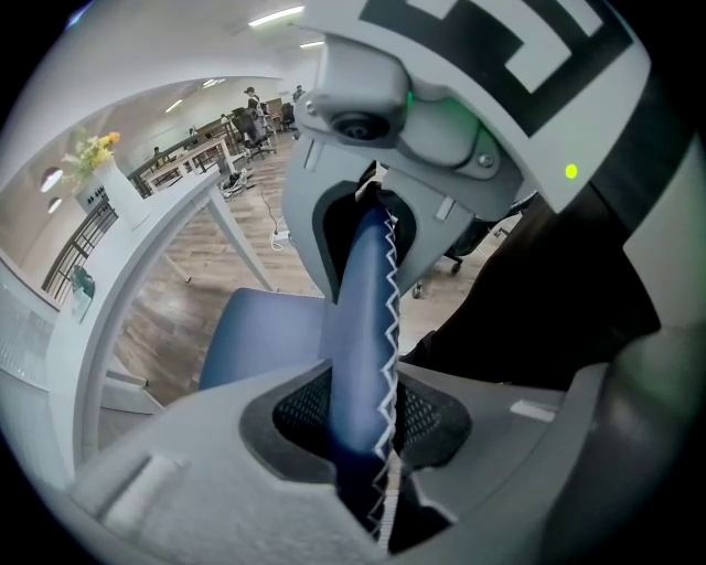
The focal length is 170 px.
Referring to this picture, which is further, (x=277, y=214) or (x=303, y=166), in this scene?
(x=277, y=214)

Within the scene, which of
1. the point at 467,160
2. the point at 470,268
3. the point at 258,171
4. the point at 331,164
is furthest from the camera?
the point at 258,171

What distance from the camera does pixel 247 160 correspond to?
9.137 ft

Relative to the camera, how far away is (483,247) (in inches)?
47.49

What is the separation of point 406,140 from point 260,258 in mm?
1406

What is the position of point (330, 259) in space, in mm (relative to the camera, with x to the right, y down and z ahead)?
(-17, -14, 122)

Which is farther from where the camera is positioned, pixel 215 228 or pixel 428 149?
pixel 215 228

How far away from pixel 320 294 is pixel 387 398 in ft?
3.415

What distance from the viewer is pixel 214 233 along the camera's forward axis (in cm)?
146.2

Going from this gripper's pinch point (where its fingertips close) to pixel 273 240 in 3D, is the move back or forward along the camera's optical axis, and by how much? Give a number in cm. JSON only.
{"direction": "forward", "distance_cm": 123.6}

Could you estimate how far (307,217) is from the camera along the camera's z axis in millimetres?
107

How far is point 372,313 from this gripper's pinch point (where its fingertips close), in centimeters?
6.3

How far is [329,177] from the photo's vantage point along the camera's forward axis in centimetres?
9.3

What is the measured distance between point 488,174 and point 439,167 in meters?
0.028

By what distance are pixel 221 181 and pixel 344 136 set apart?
11.989 feet

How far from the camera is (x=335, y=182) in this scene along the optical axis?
9.4cm

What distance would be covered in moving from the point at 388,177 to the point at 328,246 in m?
0.062

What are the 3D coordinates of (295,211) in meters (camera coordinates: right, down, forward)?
(-0.040, -0.047, 0.106)

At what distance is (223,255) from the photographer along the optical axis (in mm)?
1271

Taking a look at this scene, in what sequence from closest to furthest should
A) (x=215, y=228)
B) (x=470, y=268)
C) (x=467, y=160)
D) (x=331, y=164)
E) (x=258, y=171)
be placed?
1. (x=467, y=160)
2. (x=331, y=164)
3. (x=470, y=268)
4. (x=215, y=228)
5. (x=258, y=171)

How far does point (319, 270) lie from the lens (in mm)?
127

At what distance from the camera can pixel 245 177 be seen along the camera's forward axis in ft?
6.775

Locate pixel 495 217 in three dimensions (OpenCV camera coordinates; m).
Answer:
(0.085, -0.036, 0.077)

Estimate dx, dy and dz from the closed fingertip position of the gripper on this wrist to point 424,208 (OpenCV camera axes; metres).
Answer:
(0.036, -0.097, -0.017)

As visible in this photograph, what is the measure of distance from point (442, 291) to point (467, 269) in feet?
1.033

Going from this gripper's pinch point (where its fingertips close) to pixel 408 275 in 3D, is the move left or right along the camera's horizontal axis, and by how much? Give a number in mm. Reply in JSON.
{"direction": "right", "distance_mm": 33}

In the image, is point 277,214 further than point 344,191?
Yes
